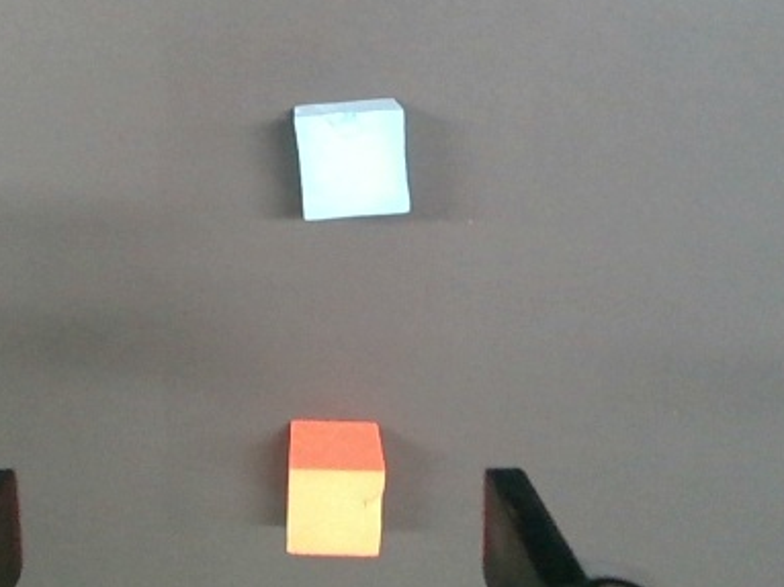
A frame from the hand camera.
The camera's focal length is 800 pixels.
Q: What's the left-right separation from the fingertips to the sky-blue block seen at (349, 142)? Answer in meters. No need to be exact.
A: Just about 0.05 m to the right.
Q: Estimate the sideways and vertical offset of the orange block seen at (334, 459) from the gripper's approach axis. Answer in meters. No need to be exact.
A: Move 0.04 m to the right and 0.14 m down.
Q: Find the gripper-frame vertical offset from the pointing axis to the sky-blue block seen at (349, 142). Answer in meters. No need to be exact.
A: Go 0.07 m up.
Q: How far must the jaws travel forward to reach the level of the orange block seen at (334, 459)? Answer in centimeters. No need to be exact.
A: Close to 33 cm.
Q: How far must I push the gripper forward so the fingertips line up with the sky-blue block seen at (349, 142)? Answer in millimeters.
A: 293 mm forward.
